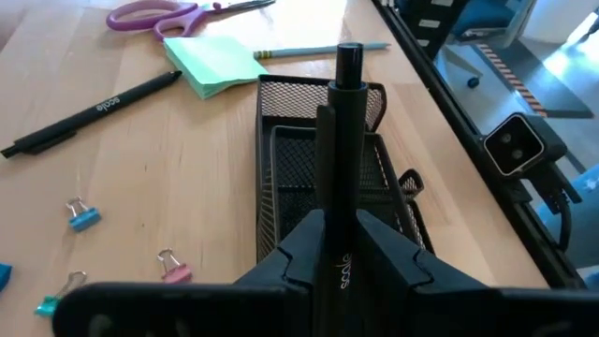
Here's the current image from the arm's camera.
1. Tell me: the black pen at (339, 132) or the point at (149, 161), which is nearer the camera? Answer in a sentence.
The nearer one is the black pen at (339, 132).
2. If you measured straight from the point at (89, 188) to the black pen at (339, 132) with a ruler, what would you get (centimetres)? Tell me briefly.
Looks like 19 centimetres.
3. The point at (98, 91) — depth (centimetres)? Answer in a sentence.
I'd estimate 25 centimetres.
4. Let me check the distance from the point at (120, 201) to the point at (365, 220). (in centimetres) Tell me briefly.
Straight line: 18 centimetres.
5. Please report the distance between the lens and the point at (89, 188). (in centimetres) Tell me briefly.
Roughly 20 centimetres from the viewpoint.
